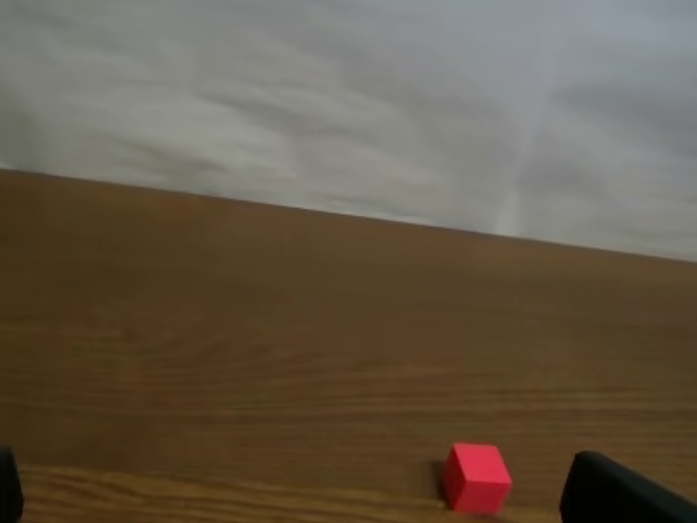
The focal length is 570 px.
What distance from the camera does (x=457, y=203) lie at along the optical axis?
662mm

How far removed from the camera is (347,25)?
561 millimetres

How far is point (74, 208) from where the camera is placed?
1.756ft

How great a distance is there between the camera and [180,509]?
0.28 m

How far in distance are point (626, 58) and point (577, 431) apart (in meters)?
0.39

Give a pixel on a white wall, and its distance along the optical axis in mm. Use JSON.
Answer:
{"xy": [260, 82], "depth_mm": 579}

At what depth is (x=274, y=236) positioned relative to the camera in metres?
0.57

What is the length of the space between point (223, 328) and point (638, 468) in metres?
0.29

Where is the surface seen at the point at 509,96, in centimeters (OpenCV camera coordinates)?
(16.4, -17.0, 60.9)

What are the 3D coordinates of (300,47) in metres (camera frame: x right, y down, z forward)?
(-0.049, -0.213, 0.566)

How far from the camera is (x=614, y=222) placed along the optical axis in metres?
0.69

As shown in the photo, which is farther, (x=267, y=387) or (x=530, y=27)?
(x=530, y=27)

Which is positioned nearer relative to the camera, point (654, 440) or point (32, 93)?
point (654, 440)

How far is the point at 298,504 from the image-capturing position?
0.30 m

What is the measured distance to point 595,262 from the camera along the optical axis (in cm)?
66.7

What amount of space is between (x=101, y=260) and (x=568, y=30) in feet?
1.62

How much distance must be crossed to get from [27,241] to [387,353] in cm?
32.4

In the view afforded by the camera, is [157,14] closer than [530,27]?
Yes
